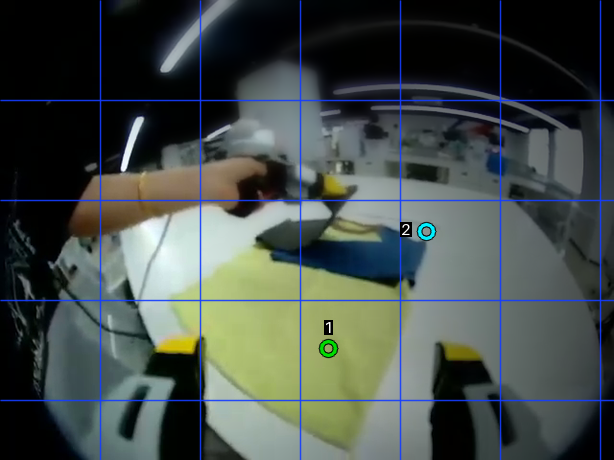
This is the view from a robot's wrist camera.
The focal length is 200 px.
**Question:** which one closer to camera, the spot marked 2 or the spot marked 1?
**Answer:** the spot marked 1

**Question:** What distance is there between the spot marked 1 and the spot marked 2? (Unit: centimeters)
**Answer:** 37.7 centimetres

